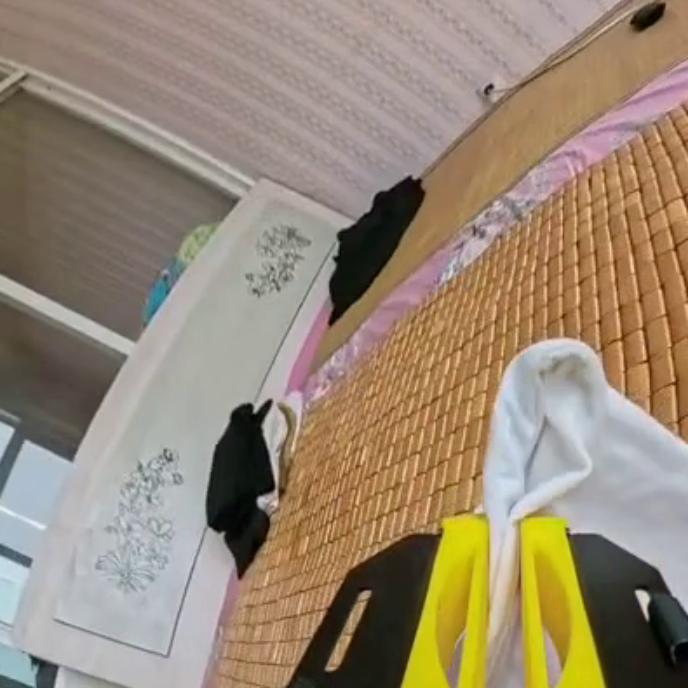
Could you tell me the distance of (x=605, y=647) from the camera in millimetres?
60

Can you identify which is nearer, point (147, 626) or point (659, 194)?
point (659, 194)

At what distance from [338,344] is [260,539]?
66.2 cm

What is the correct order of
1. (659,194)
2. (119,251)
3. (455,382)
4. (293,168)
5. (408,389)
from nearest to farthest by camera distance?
(659,194) < (455,382) < (408,389) < (293,168) < (119,251)

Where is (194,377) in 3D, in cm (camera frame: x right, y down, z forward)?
(-51.8, 9.1, 171.6)

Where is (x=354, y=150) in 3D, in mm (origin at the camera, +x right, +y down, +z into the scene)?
(9, -847, 2167)

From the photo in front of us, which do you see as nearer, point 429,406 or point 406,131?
point 429,406

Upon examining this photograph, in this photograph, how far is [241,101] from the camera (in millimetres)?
2146

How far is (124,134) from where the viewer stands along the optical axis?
232.9cm

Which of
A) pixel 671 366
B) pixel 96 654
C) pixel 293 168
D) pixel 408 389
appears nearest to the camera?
pixel 671 366

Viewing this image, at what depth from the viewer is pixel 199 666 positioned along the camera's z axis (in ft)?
3.957

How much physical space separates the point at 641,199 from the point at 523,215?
30.8 centimetres

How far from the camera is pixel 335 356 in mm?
1541

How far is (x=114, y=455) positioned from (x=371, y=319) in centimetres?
89.9

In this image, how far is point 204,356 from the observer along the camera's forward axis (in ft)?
5.815

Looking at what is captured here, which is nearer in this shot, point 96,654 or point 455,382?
point 455,382

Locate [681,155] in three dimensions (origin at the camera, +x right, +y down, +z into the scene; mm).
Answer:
(389, -269, 515)

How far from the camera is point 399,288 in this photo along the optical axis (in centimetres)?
128.7

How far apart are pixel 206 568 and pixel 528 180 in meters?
1.321

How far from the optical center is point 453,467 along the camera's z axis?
0.563 meters

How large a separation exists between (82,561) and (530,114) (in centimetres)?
175.3

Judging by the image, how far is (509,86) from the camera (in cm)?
173.4

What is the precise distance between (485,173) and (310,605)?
1.099 metres
